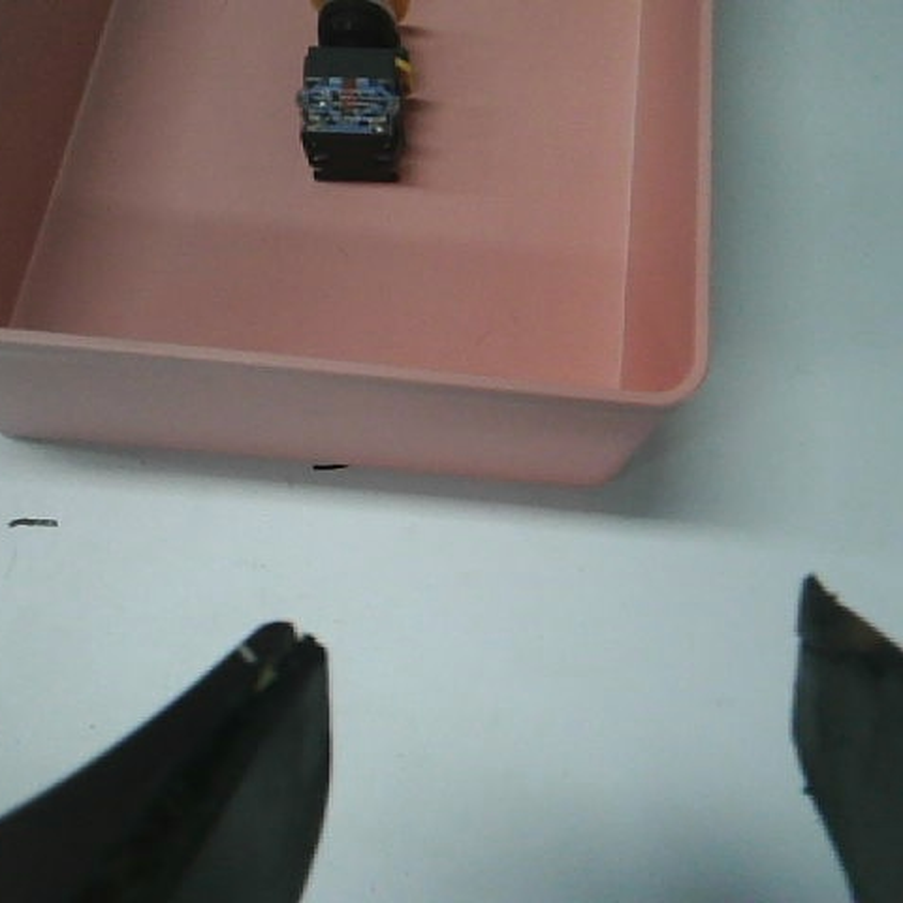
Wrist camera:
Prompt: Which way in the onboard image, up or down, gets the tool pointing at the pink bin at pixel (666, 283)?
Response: up

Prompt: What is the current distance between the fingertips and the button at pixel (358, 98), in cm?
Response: 28.1

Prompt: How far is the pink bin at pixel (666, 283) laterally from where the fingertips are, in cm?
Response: 3.4 to the right

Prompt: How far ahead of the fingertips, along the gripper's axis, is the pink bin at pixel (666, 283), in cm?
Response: 17.8

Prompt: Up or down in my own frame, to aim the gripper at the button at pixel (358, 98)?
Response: up

